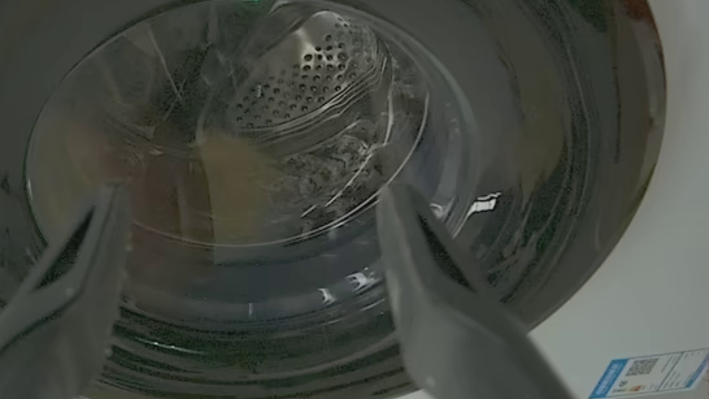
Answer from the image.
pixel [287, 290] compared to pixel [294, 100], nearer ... pixel [294, 100]
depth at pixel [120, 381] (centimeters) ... 52
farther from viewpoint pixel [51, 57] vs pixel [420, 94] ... pixel [420, 94]
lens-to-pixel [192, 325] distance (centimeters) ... 53
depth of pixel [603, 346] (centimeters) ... 65
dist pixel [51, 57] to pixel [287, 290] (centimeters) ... 29
